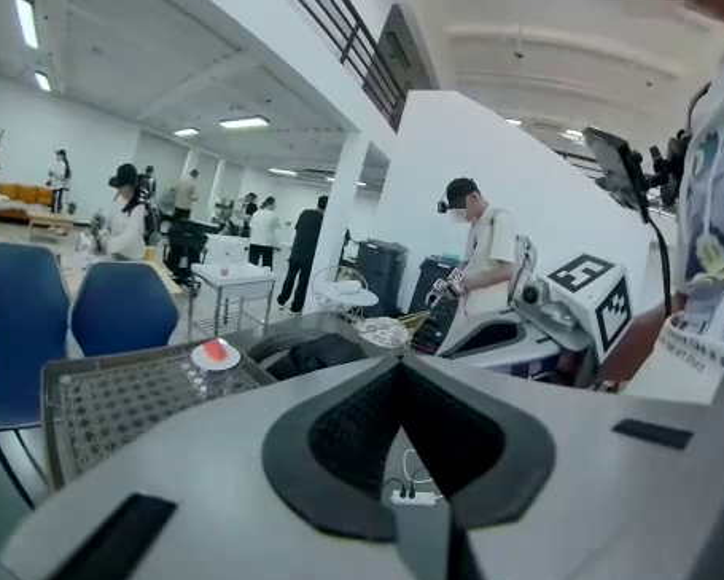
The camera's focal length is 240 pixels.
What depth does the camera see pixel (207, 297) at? 3.15 metres.
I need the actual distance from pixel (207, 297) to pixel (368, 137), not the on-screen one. 3.08 metres.
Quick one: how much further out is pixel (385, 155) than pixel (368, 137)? 0.54 metres.
